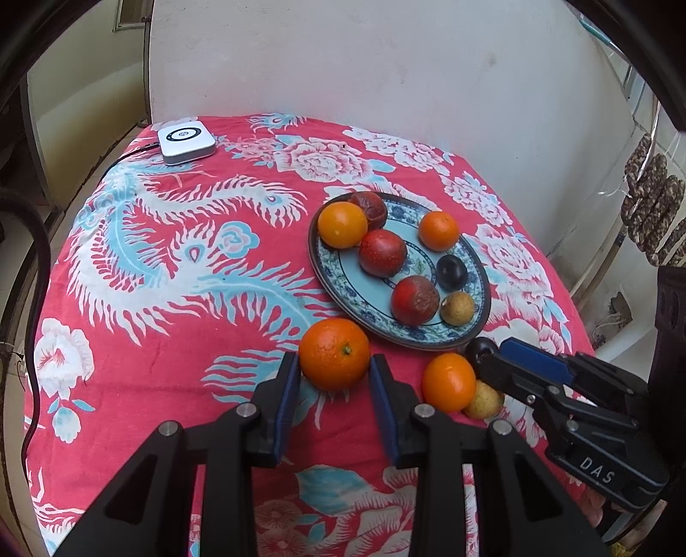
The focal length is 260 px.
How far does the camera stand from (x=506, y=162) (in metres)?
0.443

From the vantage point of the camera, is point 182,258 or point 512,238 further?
point 512,238

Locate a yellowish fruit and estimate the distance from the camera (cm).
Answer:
(486, 400), 12.3 cm

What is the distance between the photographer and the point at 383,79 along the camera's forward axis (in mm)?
290

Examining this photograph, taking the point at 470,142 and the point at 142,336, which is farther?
the point at 470,142

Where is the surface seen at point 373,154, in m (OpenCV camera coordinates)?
(0.056, -0.183, 0.310)

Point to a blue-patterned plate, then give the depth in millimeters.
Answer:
(315, 253), 163 millimeters

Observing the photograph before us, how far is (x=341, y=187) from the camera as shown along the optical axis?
240 millimetres

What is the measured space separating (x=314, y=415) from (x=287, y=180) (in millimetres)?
201

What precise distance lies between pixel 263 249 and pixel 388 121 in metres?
0.338

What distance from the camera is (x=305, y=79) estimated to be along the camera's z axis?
27.7 cm

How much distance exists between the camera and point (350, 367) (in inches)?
4.31

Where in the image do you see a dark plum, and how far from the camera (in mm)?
[476, 349], 142 mm

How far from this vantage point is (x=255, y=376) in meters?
0.126

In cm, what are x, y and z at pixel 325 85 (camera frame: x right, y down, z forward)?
(-0.8, -29.9, 29.0)

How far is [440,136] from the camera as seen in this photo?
385 mm

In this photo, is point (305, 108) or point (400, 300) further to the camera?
point (305, 108)

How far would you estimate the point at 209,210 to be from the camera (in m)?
0.183

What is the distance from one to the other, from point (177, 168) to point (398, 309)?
0.788 feet

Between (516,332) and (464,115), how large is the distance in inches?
15.66
